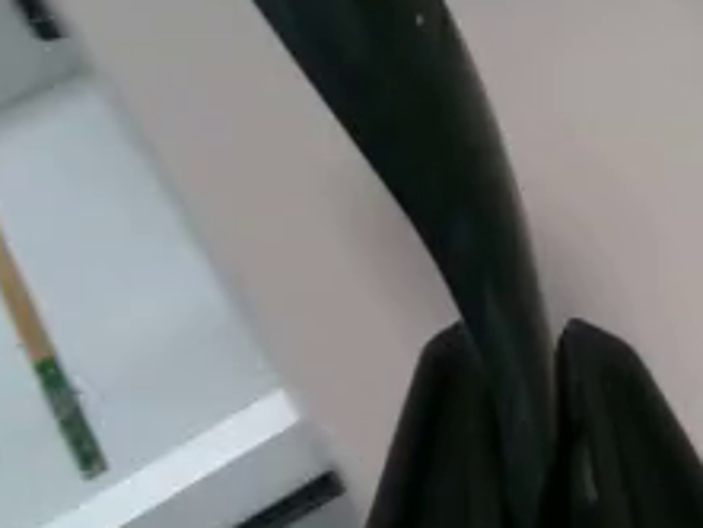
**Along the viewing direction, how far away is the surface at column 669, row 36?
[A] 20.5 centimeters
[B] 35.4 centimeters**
[A] 20.5 centimeters

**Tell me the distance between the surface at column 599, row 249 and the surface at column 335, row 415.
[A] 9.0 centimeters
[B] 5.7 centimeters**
[B] 5.7 centimeters

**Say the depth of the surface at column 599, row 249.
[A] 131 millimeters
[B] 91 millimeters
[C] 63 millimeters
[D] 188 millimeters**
[D] 188 millimeters

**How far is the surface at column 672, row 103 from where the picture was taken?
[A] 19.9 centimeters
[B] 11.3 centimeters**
[A] 19.9 centimeters

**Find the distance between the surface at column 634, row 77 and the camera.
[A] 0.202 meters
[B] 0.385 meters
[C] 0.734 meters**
[A] 0.202 meters

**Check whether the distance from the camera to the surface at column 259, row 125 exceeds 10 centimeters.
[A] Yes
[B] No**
[A] Yes

